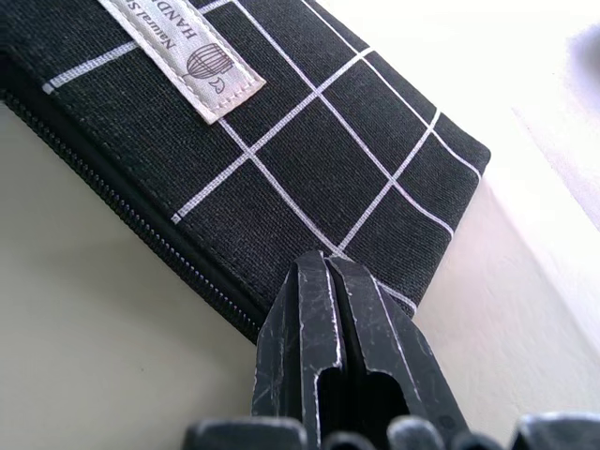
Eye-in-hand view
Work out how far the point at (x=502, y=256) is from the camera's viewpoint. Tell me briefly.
157 millimetres, roughly.
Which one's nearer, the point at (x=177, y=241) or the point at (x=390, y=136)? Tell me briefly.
Looks like the point at (x=177, y=241).
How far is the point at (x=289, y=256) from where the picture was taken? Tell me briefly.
The point at (x=289, y=256) sits about 100 millimetres away.
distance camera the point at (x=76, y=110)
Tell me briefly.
Looks like 88 millimetres.
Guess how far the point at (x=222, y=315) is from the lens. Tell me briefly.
I'd say 105 millimetres.
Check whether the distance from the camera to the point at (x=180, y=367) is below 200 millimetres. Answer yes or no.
Yes
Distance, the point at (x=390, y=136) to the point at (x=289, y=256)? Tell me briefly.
Just about 65 millimetres.
